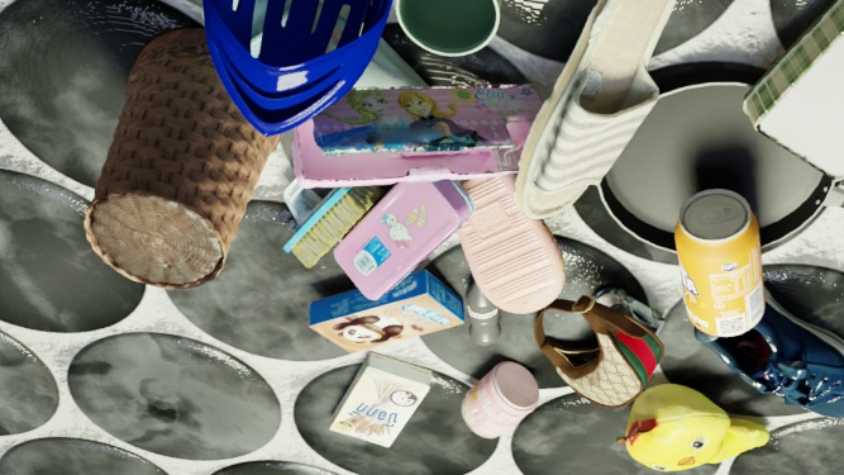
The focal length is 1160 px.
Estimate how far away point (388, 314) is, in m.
1.274
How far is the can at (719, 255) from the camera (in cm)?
113.2
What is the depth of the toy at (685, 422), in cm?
138.7
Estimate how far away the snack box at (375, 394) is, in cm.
143.5
